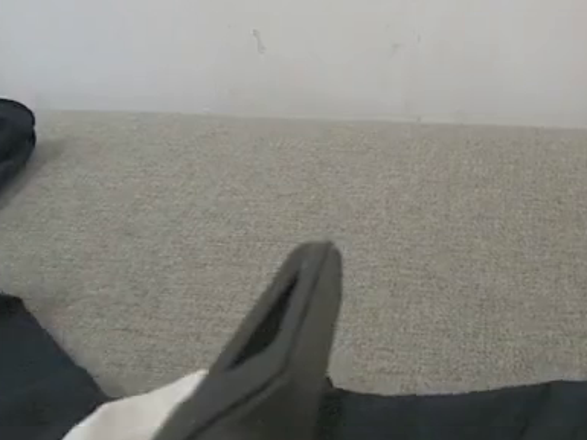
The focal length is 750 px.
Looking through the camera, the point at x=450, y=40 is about 53cm away.
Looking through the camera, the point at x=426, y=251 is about 35cm away.
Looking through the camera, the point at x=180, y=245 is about 38cm away.
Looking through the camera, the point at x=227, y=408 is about 9cm away.
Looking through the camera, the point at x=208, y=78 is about 62cm away.
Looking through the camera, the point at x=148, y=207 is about 41cm away.
